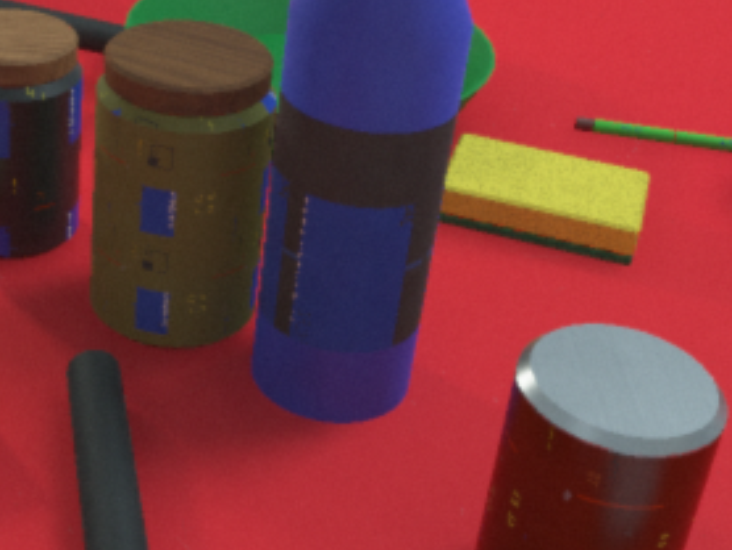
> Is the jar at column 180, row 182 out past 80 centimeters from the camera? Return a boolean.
False
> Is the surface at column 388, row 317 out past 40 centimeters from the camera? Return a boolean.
True
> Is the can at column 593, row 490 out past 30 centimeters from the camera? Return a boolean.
True
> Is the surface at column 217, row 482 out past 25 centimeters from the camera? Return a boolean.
True
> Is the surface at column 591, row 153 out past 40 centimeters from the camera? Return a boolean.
True
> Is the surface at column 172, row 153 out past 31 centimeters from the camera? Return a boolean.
True
